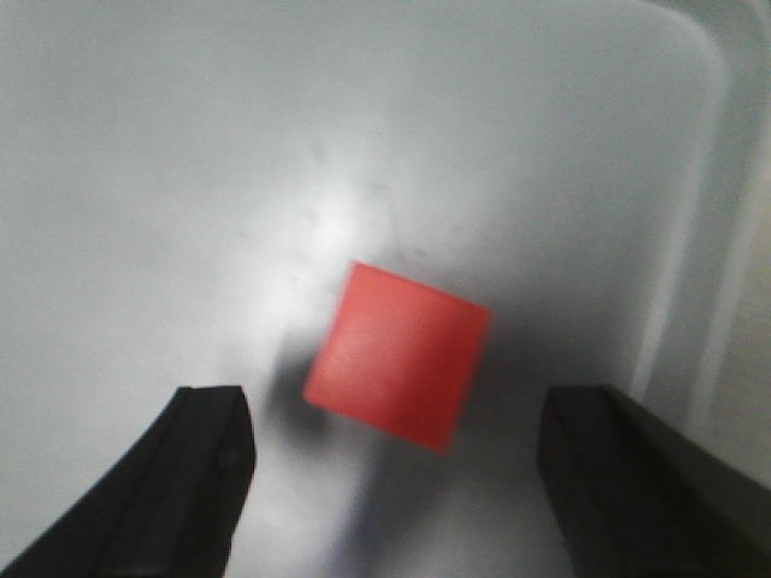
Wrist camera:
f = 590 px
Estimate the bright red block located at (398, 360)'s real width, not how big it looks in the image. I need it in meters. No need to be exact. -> 0.03 meters.
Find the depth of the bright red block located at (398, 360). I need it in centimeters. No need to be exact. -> 14 centimeters.
